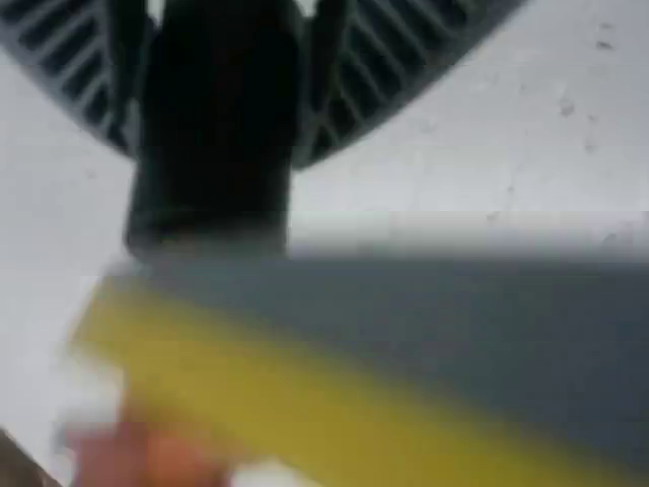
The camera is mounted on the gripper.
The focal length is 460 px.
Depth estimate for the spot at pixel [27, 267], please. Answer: About 11.0 inches.
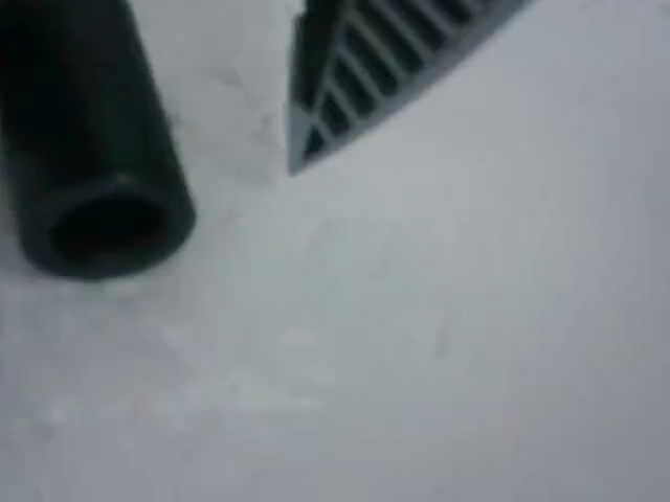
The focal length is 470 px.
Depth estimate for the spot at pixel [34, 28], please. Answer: About 3.8 inches.
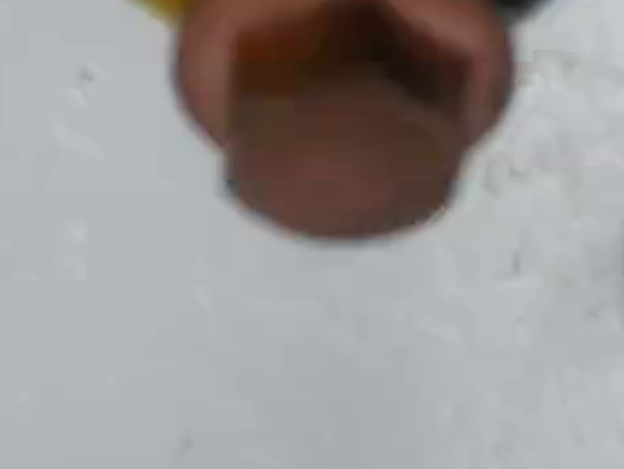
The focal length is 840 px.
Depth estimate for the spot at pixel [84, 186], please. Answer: About 11.8 inches.
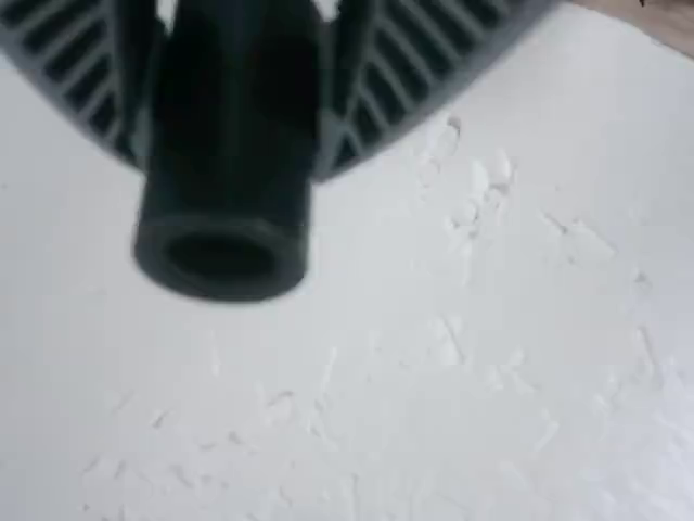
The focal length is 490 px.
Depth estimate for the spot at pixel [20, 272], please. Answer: About 9.1 inches.
